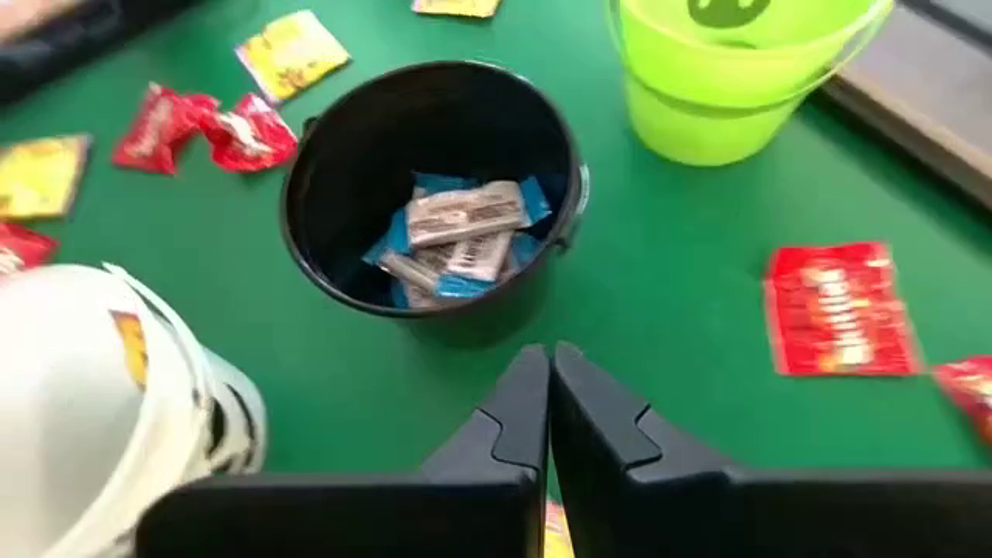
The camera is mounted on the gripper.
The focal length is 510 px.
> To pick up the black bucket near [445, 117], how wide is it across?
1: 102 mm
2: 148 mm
2: 148 mm
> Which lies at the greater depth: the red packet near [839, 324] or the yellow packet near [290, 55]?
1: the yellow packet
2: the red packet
1: the yellow packet
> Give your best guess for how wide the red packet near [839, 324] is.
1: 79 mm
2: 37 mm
1: 79 mm
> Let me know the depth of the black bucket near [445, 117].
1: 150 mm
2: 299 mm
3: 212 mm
2: 299 mm
